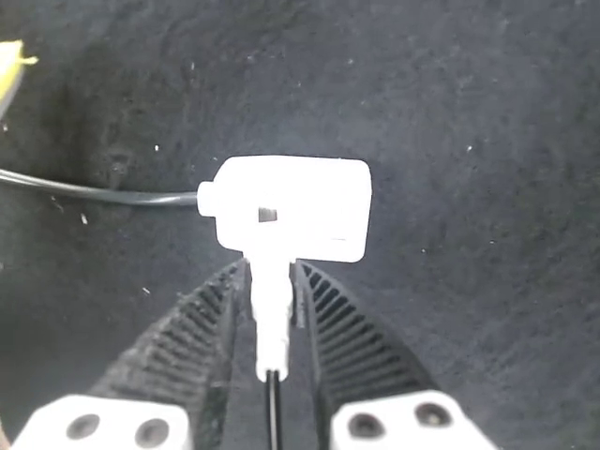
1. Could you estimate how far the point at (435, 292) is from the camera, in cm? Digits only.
16.3
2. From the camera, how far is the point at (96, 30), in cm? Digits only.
13.1
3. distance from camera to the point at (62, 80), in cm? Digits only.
13.8
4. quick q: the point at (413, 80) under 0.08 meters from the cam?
nope
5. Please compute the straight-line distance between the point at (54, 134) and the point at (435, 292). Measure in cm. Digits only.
14.8
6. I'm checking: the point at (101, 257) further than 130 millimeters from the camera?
yep
